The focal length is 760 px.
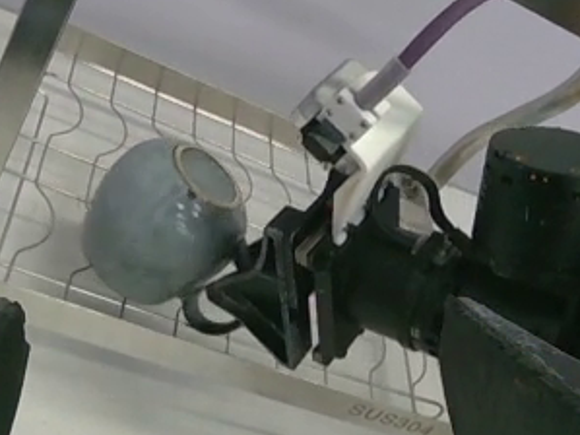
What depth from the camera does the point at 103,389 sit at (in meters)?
0.492

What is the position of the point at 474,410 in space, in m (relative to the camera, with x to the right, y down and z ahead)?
(0.031, 0.033, 0.132)

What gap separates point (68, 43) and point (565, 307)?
46.8 cm

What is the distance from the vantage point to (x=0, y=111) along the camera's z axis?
0.354 meters

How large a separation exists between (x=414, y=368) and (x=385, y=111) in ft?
1.194

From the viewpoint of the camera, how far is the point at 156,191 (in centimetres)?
46.1

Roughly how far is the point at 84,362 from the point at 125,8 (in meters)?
0.399

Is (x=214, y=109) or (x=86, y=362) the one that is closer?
(x=86, y=362)

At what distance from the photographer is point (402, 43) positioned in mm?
814

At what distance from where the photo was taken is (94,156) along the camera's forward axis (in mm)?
640

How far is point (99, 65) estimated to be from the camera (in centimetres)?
64.9

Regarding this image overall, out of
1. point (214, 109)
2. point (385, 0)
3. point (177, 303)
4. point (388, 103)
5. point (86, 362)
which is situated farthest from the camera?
point (385, 0)

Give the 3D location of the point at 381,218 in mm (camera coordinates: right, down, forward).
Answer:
(45, 1, 387)

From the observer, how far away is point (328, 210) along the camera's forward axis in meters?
0.376

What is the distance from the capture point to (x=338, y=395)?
1.637ft

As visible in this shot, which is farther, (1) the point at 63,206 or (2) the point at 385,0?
(2) the point at 385,0

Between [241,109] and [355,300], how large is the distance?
1.135ft

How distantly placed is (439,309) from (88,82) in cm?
45.7

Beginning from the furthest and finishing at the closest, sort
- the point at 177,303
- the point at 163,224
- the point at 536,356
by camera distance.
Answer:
1. the point at 177,303
2. the point at 163,224
3. the point at 536,356

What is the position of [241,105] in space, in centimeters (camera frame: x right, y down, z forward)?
(-4.5, -10.1, 69.1)

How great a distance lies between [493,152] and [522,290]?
2.53 inches

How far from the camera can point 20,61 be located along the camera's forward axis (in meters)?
0.336

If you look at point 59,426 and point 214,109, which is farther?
point 214,109
